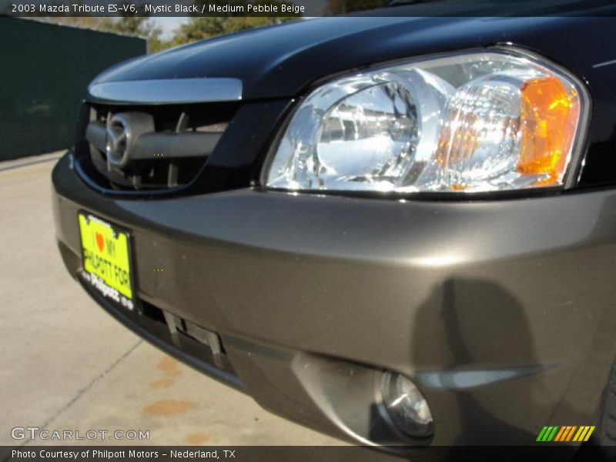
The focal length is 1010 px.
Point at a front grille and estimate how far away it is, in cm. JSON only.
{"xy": [149, 143], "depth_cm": 183.9}
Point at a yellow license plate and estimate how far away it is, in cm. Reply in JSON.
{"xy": [106, 259], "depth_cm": 189.6}
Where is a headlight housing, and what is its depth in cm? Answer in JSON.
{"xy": [434, 128], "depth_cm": 153.2}
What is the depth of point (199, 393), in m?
2.167
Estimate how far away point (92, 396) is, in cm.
216.2
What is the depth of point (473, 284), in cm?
143.6
